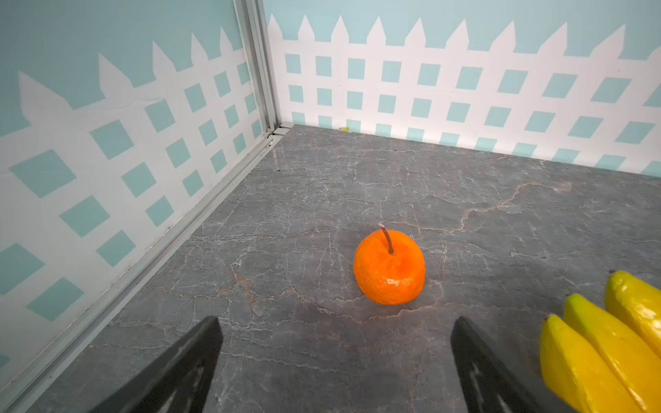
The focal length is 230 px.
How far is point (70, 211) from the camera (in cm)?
22.0
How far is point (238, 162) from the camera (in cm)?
43.5
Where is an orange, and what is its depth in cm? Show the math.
Position in the image: (389, 274)
Edges: (364, 293), (415, 243)
Span in the image = √((415 − 364)² + (293 − 243)²) = 71 px
Actual span ≈ 5.8 cm
Distance from the camera = focal length × actual span / span in the image = 230 × 5.8 / 71 = 18.8 cm
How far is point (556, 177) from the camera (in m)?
0.326
